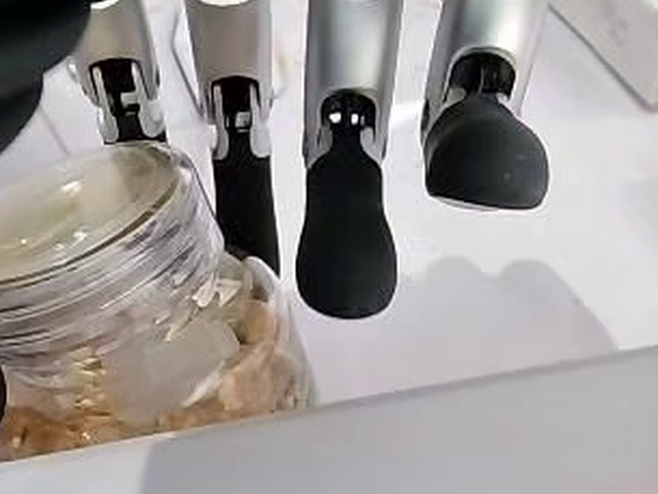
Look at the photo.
closest to lens, the surface at (x=231, y=203) or the surface at (x=344, y=3) ... The surface at (x=344, y=3)
farther of the surface at (x=501, y=83) and the surface at (x=374, y=372) ... The surface at (x=374, y=372)
the surface at (x=367, y=367) observed depth ... 20.1 cm
the surface at (x=451, y=359) z distance from camera ... 19.6 cm
depth at the surface at (x=225, y=113) ... 14.1 cm
d(the surface at (x=501, y=83), the surface at (x=231, y=203)) ... 6.1 cm
